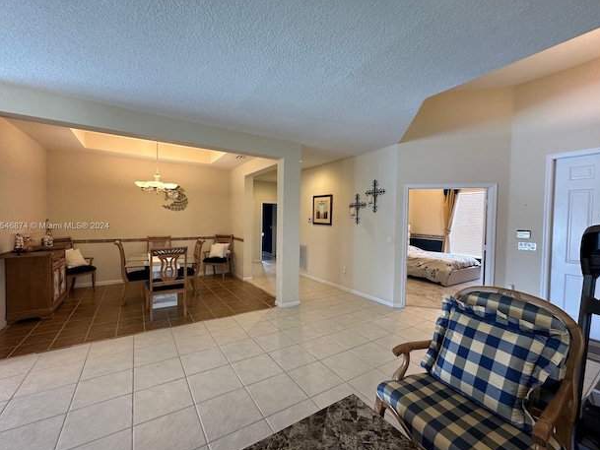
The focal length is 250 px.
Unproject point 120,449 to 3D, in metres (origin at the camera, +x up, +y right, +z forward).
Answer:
(-1.36, -1.09, 1.52)

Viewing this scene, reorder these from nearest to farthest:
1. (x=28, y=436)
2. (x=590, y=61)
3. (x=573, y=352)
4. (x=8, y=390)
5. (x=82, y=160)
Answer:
(x=573, y=352) < (x=28, y=436) < (x=8, y=390) < (x=590, y=61) < (x=82, y=160)

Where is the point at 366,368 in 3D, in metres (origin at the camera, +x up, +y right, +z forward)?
(-1.37, 0.63, 2.40)

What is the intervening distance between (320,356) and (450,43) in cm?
286

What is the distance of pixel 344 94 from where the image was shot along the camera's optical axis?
2.48m

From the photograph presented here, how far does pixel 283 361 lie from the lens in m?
2.49

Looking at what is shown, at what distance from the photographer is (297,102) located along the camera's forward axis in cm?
264

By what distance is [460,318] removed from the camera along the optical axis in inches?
60.7

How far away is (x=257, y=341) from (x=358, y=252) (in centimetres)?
259

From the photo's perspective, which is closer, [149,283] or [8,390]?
[8,390]

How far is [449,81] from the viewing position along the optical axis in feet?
7.37

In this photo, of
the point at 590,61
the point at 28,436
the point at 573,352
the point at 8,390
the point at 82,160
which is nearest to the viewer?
the point at 573,352

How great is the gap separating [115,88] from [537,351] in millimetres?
3595

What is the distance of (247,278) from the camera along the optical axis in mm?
5804

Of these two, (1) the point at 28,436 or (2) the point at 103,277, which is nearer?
(1) the point at 28,436

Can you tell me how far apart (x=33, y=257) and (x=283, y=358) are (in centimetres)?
342

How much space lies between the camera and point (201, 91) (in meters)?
2.40

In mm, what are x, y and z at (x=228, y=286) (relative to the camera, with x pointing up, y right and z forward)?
(-1276, -1499, 5255)

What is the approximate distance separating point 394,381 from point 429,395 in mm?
199

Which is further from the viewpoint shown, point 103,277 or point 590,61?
point 103,277

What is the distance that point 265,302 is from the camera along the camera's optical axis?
167 inches

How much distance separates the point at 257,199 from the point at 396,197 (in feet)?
16.0

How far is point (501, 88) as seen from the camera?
355 cm
